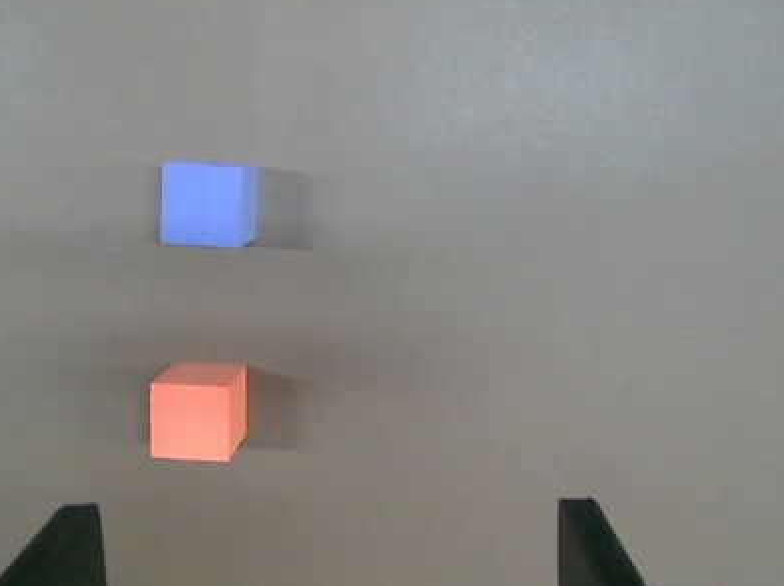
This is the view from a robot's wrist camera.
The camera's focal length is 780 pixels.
Question: If a perception system reported the blue block at 206,200's side relative to the gripper in the camera view with left and right swapped by a bug, which side would it report, right or left?
Answer: Right.

Question: If you crop this photo a little at a time from the bottom edge, which of the orange block at 198,399 or the blue block at 206,200 gets cut off first?
Answer: The orange block.

Question: In the camera's view, which way, right or left, should the blue block at 206,200 be pushed to move it away from the gripper?
Answer: Left.

